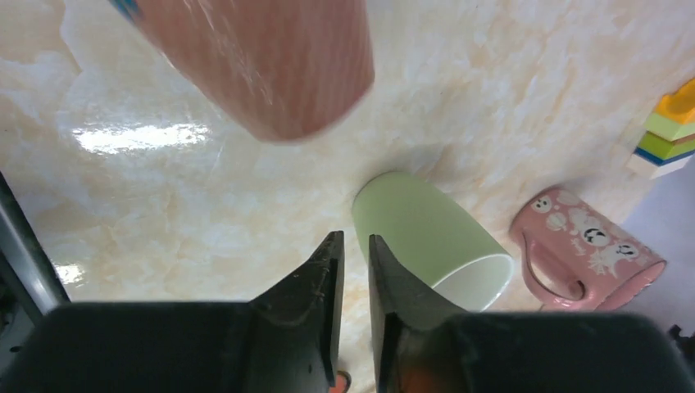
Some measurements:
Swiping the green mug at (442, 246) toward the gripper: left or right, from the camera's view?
left
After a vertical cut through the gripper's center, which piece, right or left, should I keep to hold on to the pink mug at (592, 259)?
right
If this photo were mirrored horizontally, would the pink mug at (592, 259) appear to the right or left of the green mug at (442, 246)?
left
